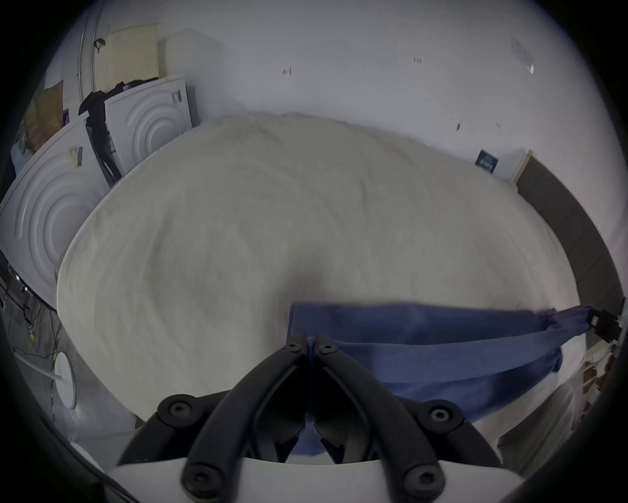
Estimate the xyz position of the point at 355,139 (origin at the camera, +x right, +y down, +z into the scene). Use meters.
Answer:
(0.148, -0.412, 0.589)

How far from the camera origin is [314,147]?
0.488 metres

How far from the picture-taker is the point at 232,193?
0.329 meters

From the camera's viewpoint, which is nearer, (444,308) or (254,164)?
(444,308)

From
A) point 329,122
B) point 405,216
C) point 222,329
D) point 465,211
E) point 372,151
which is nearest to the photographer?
point 222,329

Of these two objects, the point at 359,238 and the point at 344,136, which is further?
the point at 344,136

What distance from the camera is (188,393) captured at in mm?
135

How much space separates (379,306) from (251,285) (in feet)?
0.536

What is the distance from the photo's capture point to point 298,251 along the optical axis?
261mm

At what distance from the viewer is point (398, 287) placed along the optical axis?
238mm

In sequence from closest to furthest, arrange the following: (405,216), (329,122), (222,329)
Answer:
(222,329)
(405,216)
(329,122)

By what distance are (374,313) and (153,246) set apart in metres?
0.361

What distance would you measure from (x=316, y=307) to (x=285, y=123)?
0.768 m

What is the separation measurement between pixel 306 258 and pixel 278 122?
706 millimetres

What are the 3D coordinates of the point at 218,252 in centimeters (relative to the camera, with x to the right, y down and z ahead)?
(-14.0, 0.0, 24.8)

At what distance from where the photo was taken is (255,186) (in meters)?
0.346

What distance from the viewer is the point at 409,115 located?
2.431 ft

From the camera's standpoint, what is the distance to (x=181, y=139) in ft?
1.788

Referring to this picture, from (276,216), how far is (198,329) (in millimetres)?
205

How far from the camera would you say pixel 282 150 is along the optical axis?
18.13 inches

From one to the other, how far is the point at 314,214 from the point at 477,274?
33.1 cm

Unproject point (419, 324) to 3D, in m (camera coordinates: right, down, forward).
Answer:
(0.136, 0.092, 0.205)

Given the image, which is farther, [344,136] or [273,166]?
[344,136]
